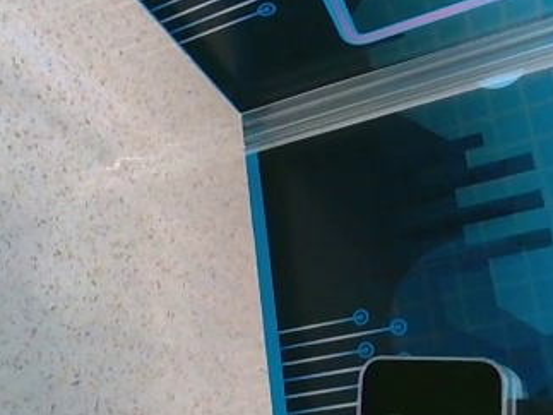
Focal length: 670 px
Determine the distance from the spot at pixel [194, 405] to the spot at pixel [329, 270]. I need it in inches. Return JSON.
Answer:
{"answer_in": 11.6}
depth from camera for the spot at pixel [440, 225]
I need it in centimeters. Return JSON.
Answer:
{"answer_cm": 73.1}
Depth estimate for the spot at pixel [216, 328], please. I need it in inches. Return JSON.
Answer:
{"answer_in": 22.9}
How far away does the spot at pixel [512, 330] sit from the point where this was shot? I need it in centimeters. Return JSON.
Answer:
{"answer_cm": 66.5}
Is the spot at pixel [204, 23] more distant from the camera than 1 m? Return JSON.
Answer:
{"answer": false}
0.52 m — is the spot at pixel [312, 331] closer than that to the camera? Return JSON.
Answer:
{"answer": false}
